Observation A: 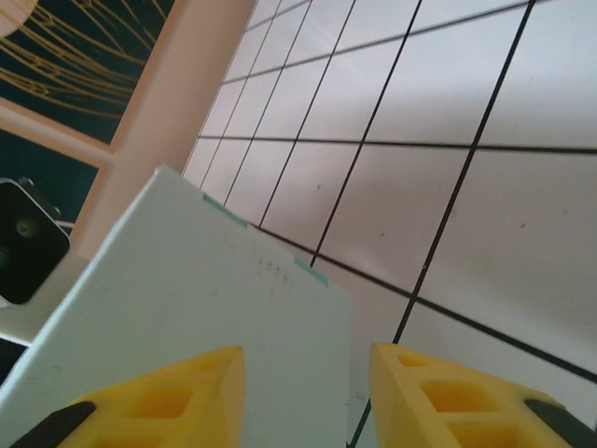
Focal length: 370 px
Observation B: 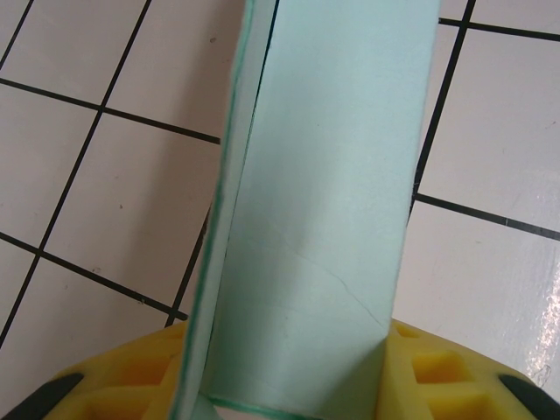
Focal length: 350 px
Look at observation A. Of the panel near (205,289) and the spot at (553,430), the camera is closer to the spot at (553,430).
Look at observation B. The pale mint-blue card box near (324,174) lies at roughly 7.7 centimeters from the camera.
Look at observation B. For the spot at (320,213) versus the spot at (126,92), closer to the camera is the spot at (320,213).
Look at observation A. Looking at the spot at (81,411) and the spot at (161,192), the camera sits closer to the spot at (81,411).
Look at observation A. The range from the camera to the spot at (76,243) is 62.5 centimeters.
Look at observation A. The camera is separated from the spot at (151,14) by 62.0 centimeters.
